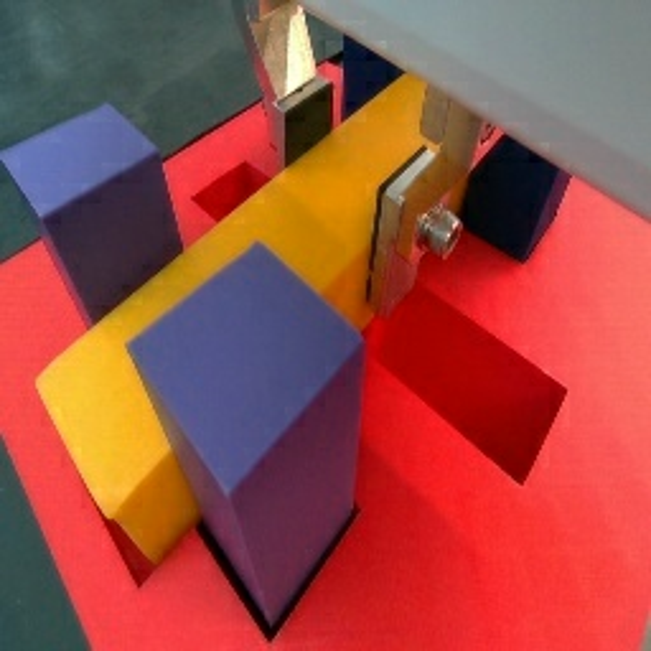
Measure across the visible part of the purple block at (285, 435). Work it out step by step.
True size: about 5.8 cm
Opposite edges: (196, 291), (341, 524)
Size in the image = sqrt((341 - 196)^2 + (524 - 291)^2) = 274 px
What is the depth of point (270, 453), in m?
0.063
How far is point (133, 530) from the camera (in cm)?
8.8
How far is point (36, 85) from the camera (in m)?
0.265
